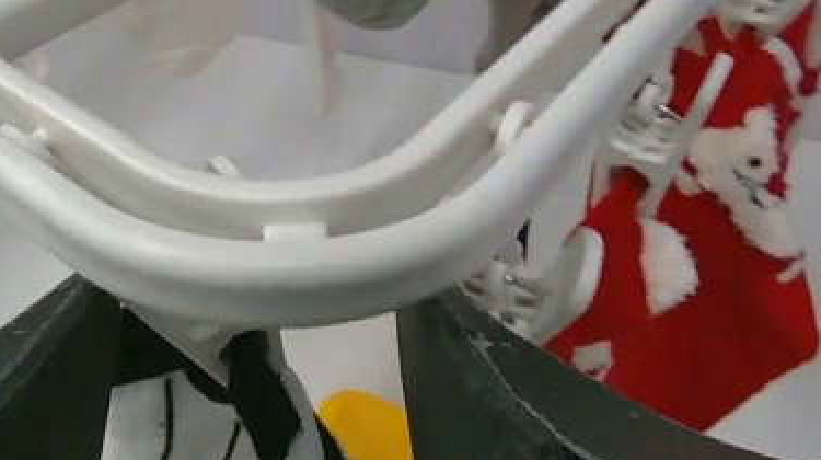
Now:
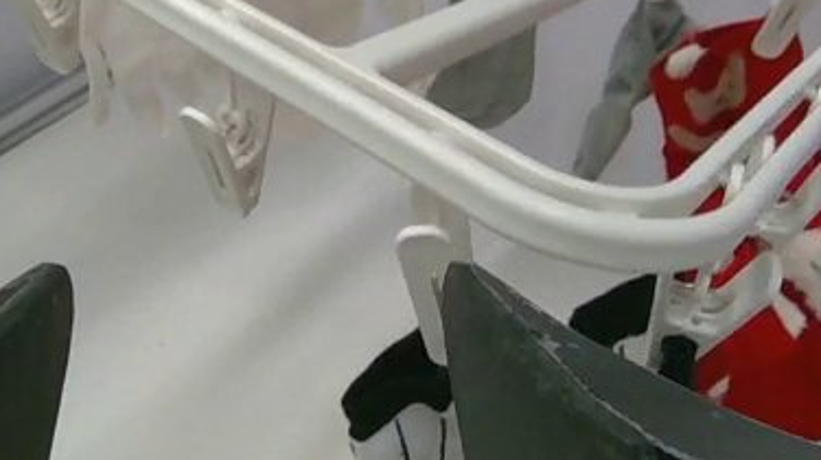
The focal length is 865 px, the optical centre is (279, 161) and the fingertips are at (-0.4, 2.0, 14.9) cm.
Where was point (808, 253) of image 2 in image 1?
[730, 157]
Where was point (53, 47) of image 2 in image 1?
out of view
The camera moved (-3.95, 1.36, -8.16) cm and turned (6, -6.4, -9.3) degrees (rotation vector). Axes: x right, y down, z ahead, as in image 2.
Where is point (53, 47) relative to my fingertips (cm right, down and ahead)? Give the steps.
Match in image 1: out of view, so can't triangulate
Depth by eye: about 33.2 cm
Right of the camera = (x - centre x) * depth / focal length = (53 - 279) * 33.2 / 865 = -8.7 cm
Down from the camera = (y - centre y) * depth / focal length = (47 - 161) * 33.2 / 865 = -4.4 cm
Offset = (right, down, depth) - fingertips = (-8.7, -4.4, 33.2) - (-0.4, 2.0, 14.9) = (-8.3, -6.4, 18.3) cm
If I closed now, would that point be between the fingertips? no
